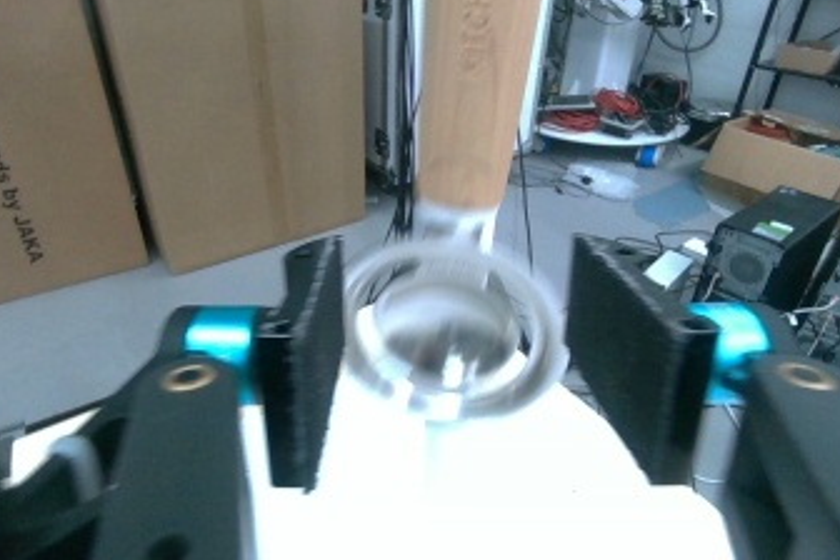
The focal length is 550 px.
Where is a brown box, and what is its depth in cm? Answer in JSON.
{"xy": [236, 33], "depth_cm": 150.5}
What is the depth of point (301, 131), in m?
1.76
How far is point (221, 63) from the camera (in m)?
1.52
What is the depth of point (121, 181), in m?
1.59
